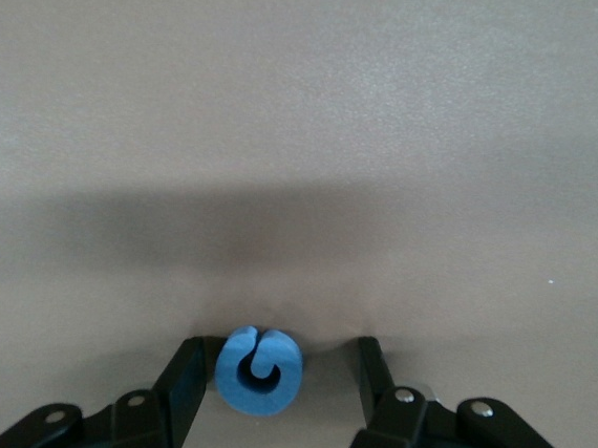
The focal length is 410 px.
### Quick one: depth of the round blue letter at (259, 370), in cm? Digits only.
14.4

### How wide should I open the fingers to get around the round blue letter at (259, 370), in cm? Digits only.
3.1

